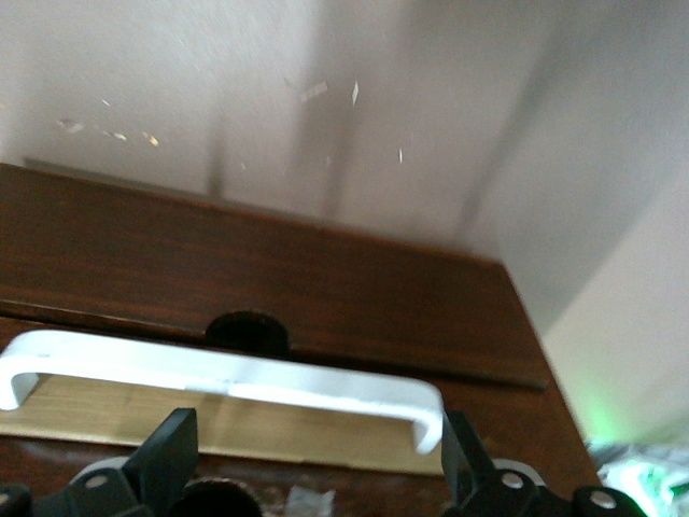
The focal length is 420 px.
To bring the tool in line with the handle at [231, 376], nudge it left.
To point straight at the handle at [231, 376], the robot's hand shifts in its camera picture up.
